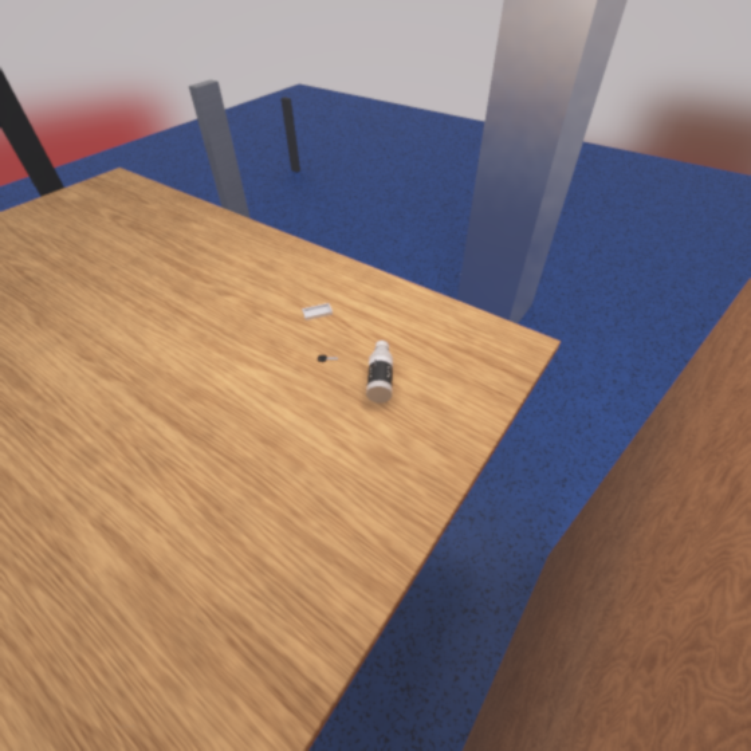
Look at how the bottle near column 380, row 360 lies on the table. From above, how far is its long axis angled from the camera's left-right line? 87 degrees
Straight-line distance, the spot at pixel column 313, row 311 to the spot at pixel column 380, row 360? 28 cm
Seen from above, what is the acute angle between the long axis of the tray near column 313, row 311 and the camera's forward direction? 71 degrees
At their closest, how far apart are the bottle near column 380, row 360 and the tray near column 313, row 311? 18 cm
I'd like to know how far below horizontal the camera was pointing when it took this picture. 47 degrees
